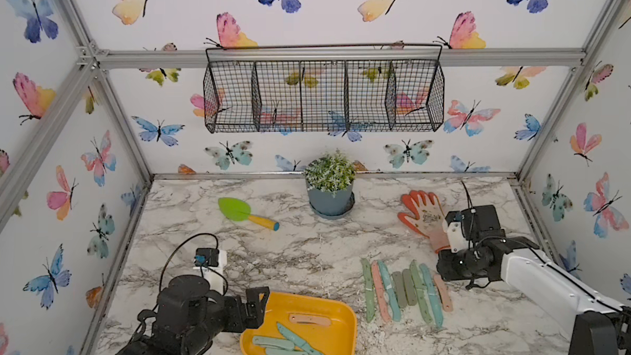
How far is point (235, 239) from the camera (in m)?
1.085
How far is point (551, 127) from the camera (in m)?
1.101
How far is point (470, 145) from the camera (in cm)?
117.9
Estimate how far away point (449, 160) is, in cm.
124.6
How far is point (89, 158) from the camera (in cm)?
98.9
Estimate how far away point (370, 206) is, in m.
1.160
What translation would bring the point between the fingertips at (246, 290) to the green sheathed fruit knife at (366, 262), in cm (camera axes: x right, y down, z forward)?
26.6, -2.0, 28.1
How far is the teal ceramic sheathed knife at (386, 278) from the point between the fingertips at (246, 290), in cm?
39.6
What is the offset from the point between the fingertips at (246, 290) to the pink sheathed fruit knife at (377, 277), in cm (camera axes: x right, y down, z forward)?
28.8, 1.3, 24.6
